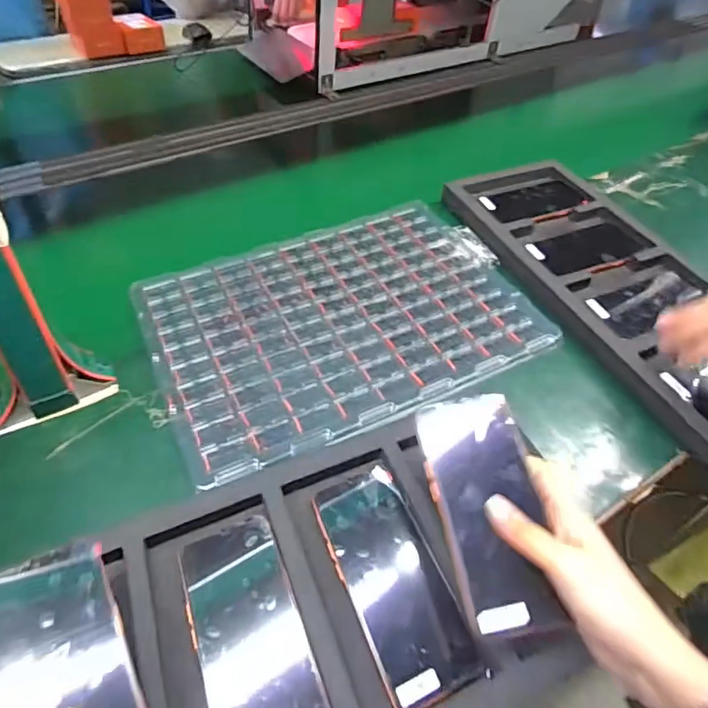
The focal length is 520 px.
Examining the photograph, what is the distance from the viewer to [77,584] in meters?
0.361

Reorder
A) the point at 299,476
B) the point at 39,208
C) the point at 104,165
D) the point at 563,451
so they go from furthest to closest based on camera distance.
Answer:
the point at 39,208 > the point at 104,165 > the point at 563,451 > the point at 299,476

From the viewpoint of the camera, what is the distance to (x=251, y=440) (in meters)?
0.520

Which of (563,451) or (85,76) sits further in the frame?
(85,76)

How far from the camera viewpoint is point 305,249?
71.1cm

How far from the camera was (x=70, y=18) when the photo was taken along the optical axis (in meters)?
1.095

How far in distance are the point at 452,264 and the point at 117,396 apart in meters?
0.457

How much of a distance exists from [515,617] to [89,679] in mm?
274

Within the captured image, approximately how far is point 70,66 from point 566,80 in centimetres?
175.2

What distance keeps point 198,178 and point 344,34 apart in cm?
64.2

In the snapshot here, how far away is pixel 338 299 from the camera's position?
2.150 feet

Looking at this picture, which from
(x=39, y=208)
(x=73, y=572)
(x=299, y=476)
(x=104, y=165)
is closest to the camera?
(x=73, y=572)

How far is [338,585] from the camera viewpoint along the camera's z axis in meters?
0.446

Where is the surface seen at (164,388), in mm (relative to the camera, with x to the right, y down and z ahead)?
(-204, 31, 552)

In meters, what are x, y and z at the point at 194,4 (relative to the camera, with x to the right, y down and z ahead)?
(-0.492, -1.077, 1.401)

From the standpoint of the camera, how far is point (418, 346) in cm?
61.7

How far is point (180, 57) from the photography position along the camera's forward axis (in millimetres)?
1187

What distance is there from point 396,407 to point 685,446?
292mm

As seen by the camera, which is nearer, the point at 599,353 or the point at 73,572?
the point at 73,572

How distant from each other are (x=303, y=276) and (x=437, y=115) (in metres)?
1.026

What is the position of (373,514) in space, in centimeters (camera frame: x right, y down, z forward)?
(1.4, 13.1, 48.2)

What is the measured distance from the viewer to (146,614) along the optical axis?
413 mm
